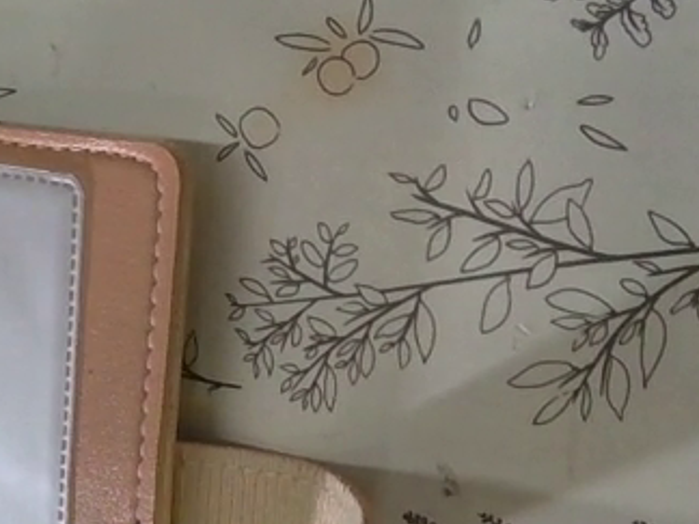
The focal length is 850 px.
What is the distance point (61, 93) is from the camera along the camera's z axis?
12.5 cm

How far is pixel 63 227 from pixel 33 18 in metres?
0.03

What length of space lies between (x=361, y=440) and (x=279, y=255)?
2.7 centimetres

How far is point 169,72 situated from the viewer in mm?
118

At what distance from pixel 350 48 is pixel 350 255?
0.03m

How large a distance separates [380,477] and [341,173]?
4.1 centimetres

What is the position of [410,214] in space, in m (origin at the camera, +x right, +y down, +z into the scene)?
(0.008, -0.006, 0.108)

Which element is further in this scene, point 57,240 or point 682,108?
point 57,240

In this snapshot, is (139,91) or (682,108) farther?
(139,91)

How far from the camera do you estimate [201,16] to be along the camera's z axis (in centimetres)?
11.6

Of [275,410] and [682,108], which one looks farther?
[275,410]

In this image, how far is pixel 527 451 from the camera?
105mm

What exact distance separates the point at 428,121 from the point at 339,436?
43mm

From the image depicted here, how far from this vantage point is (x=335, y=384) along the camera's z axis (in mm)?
113

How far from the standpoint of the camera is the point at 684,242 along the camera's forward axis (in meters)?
0.10

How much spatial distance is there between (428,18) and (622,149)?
2.9cm

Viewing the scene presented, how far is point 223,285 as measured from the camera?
11.8cm

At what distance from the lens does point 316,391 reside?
0.375 ft

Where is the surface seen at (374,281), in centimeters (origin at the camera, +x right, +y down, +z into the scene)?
(0.3, 0.3, 11.0)

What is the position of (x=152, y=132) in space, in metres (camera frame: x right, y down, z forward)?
(-0.028, -0.018, 0.120)

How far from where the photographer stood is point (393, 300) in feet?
0.36
